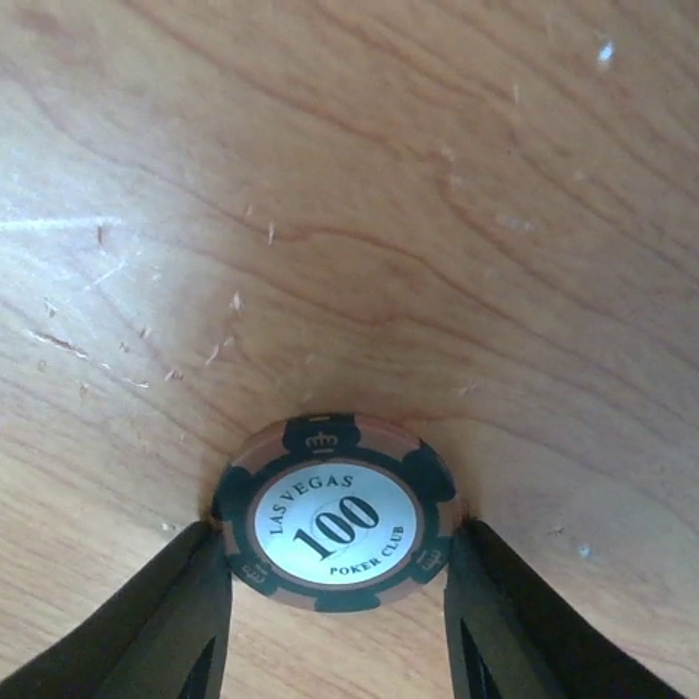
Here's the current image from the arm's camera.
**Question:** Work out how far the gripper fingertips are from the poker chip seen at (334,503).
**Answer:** Approximately 14mm.

